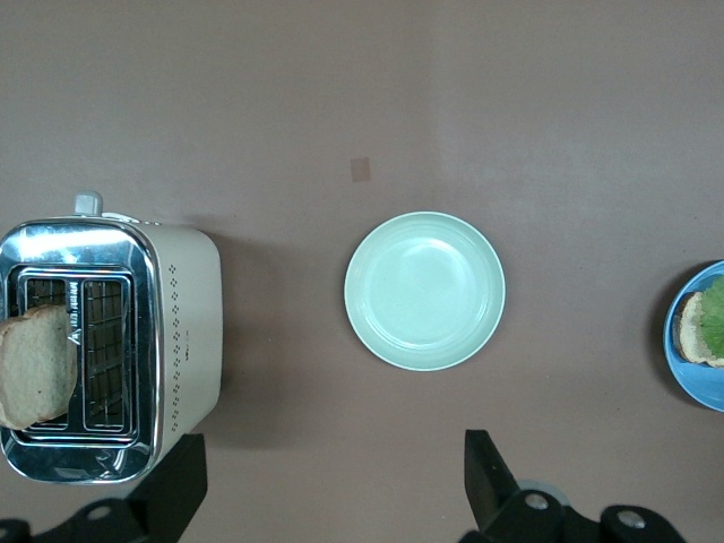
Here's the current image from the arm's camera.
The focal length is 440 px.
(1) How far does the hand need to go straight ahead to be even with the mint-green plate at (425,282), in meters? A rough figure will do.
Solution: Approximately 0.40 m.
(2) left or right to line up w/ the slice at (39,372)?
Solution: Left.
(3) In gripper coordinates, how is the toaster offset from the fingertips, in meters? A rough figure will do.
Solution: 0.19 m left / 0.04 m up / 0.23 m forward.
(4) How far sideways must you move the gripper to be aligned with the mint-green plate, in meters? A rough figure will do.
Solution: 0.09 m right.
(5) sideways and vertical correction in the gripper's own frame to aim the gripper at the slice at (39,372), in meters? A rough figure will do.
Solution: 0.28 m left / 0.04 m down.
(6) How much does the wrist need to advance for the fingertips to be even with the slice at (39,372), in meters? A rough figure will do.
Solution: Approximately 0.22 m.
